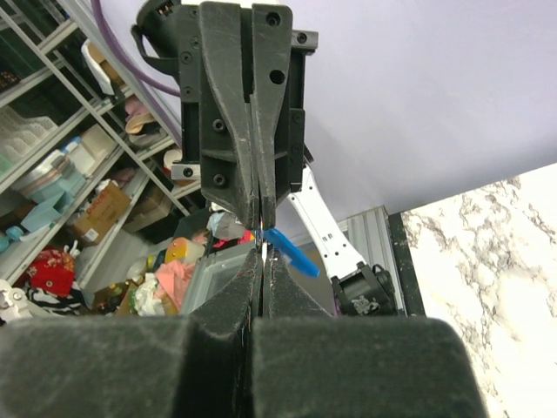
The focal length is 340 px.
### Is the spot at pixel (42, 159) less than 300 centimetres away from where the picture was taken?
Yes.

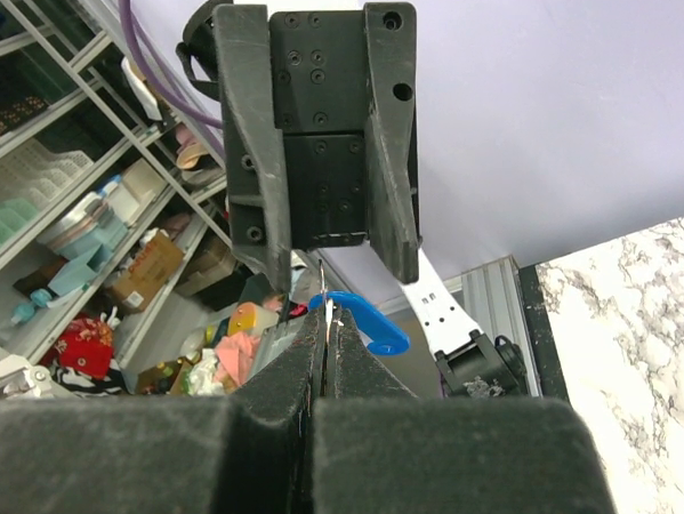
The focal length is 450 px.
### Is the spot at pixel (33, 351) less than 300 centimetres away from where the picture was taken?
Yes.

